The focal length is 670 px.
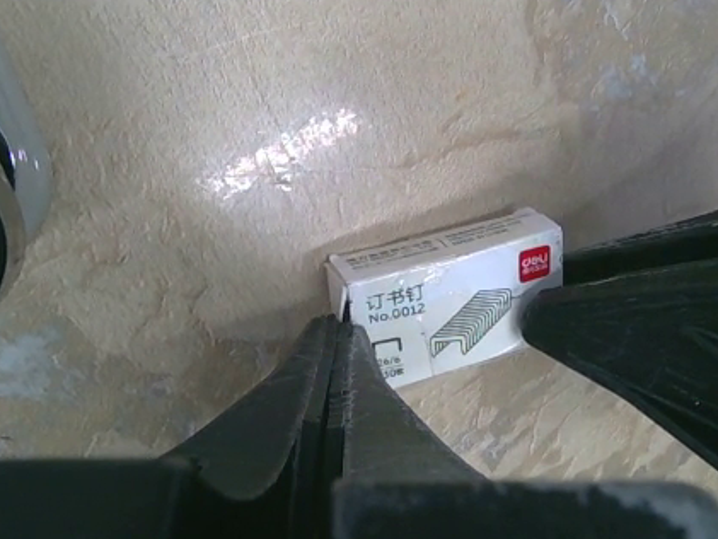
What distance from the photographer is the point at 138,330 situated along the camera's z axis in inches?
5.67

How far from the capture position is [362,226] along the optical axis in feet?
0.520

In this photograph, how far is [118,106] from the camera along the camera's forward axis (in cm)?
12.7

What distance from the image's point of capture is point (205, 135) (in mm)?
136

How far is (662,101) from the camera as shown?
18.7 cm

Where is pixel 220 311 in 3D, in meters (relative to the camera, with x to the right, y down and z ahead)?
(-0.031, 0.009, 0.150)

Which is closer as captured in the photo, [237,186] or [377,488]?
[377,488]

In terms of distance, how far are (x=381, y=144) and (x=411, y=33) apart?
0.085 ft

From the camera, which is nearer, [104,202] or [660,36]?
[104,202]

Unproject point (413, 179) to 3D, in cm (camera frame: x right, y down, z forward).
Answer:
(1.3, -2.2, 16.0)

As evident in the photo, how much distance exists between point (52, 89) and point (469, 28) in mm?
92

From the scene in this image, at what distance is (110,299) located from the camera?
0.456 feet

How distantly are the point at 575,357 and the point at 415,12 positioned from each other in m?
0.088

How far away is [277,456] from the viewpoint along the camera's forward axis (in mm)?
76

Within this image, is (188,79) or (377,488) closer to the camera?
(377,488)

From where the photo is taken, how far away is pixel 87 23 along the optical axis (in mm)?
120

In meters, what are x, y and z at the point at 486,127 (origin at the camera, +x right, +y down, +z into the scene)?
(0.032, -0.036, 0.164)

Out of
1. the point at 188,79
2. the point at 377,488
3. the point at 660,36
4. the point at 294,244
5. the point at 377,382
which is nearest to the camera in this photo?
the point at 377,488

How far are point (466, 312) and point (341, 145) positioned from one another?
0.049m

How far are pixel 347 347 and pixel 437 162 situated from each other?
60mm

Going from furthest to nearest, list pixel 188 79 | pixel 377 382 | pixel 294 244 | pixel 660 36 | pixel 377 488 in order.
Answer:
1. pixel 660 36
2. pixel 294 244
3. pixel 188 79
4. pixel 377 382
5. pixel 377 488

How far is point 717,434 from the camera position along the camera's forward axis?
0.145m
